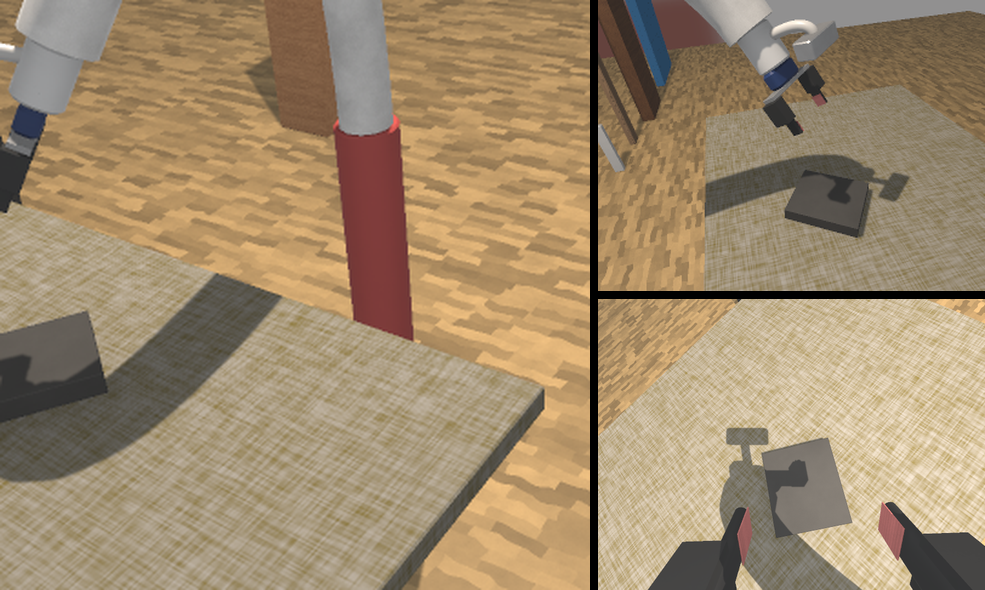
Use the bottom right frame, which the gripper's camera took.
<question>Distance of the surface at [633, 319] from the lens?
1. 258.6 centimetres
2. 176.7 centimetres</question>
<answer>2.</answer>
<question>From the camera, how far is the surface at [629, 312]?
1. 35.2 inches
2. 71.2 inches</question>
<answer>2.</answer>
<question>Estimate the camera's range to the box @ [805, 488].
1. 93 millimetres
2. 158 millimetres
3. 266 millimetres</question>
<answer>3.</answer>
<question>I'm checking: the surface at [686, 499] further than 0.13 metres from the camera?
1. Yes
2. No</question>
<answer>1.</answer>
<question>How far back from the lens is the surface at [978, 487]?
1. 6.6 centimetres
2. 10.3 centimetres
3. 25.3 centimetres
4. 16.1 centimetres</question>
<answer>3.</answer>
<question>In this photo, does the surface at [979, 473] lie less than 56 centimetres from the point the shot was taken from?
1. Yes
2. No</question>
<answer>1.</answer>
